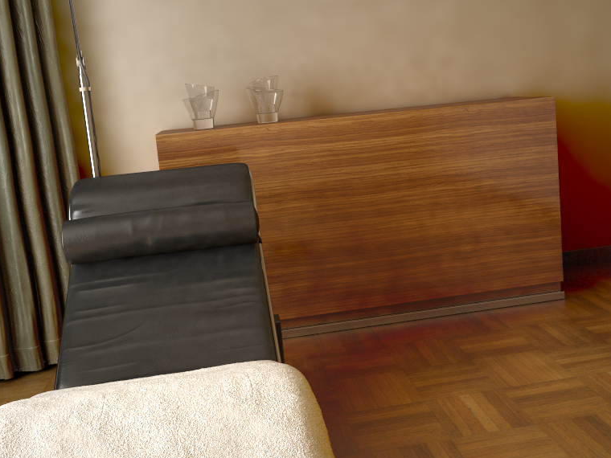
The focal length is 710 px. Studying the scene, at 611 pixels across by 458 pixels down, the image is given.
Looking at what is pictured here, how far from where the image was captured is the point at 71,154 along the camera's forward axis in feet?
9.66

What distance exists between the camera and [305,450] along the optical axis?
1124mm

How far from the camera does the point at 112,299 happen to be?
205 cm

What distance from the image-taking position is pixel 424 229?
2991 millimetres

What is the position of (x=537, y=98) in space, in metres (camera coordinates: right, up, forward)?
(0.98, 0.55, 2.95)

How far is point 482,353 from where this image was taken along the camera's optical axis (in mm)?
2641

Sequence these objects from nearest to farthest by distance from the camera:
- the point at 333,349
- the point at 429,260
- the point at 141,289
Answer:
the point at 141,289 → the point at 333,349 → the point at 429,260

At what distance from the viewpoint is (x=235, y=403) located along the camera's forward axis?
1.22 metres

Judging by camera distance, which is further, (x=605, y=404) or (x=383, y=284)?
(x=383, y=284)

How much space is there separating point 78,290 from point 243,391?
0.99 metres

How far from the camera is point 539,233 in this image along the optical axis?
3065 mm

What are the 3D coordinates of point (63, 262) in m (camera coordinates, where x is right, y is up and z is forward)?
(-0.98, -0.13, 2.93)

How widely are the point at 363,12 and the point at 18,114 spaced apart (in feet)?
5.12

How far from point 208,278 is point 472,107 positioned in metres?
1.44

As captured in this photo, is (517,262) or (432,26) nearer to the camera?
(517,262)

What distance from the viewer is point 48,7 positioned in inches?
112

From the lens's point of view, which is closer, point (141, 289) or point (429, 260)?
point (141, 289)

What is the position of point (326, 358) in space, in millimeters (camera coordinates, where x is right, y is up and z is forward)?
(79, -494, 2744)

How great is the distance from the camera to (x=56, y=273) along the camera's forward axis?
2954 millimetres

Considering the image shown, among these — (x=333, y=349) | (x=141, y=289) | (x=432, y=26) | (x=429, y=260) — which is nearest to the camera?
(x=141, y=289)

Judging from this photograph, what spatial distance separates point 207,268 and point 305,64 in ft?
4.72

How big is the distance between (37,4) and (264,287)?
1615 millimetres

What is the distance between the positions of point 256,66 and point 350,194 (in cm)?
78
